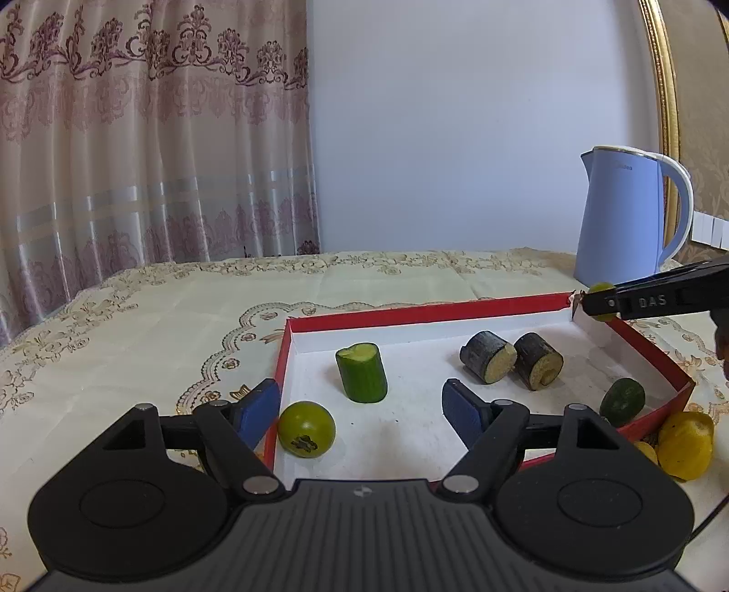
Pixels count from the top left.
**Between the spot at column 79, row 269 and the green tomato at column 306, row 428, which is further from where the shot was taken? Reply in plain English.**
Ranking the green tomato at column 306, row 428 and the spot at column 79, row 269 by depth, the farther comes out as the spot at column 79, row 269.

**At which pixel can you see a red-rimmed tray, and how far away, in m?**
column 424, row 312, 0.318 metres

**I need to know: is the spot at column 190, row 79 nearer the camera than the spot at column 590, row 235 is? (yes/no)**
no

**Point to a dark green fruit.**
column 622, row 401

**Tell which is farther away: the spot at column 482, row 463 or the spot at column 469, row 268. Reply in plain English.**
Measured from the camera, the farther of the spot at column 482, row 463 and the spot at column 469, row 268 is the spot at column 469, row 268.

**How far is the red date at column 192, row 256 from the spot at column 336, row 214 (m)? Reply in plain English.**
The camera can't see the red date from here.

